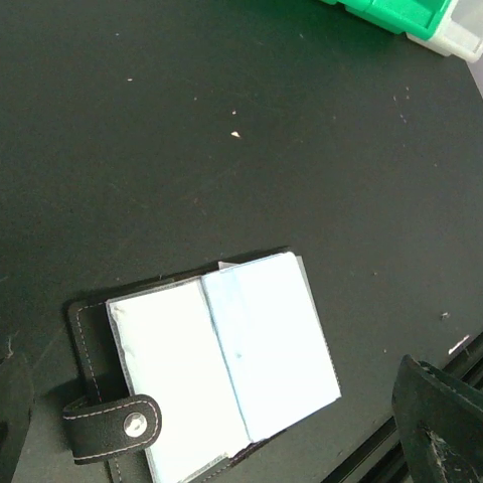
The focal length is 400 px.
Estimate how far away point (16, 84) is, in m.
0.200
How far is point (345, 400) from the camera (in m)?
0.262
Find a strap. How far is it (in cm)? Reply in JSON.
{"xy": [111, 430], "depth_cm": 15.7}
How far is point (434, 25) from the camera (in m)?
0.427
